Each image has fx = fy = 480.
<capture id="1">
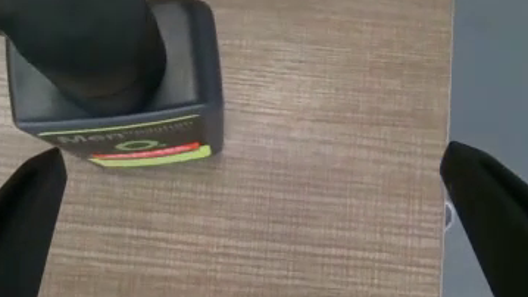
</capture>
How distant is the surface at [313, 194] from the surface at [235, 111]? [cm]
5.8
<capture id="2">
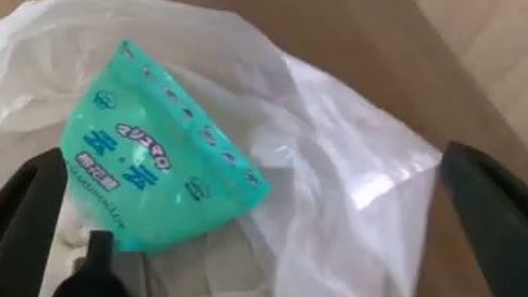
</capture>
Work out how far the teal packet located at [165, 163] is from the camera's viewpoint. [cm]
29.2
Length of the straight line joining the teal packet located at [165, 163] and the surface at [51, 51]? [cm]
10.5
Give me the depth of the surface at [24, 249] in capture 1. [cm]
9.1
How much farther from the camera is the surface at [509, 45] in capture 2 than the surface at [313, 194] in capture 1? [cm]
10.0
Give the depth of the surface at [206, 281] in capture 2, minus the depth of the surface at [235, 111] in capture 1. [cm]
5.3
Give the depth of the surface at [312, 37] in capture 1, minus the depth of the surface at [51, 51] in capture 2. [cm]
-4.0
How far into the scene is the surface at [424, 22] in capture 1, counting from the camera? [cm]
26.7
